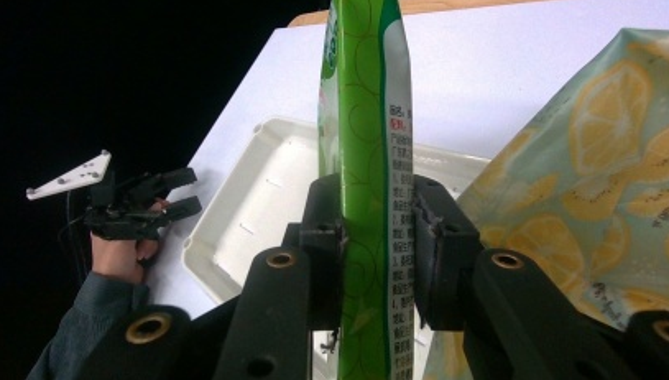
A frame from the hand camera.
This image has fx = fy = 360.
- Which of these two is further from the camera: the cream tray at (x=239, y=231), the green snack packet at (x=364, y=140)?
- The cream tray.
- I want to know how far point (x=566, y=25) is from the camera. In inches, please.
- 12.3 inches.
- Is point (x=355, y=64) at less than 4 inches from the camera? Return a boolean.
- True
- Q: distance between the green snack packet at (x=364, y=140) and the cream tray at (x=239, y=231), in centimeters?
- 37.8 centimeters.
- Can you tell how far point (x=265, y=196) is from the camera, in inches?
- 17.3 inches.
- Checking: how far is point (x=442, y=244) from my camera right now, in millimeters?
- 77 millimeters.
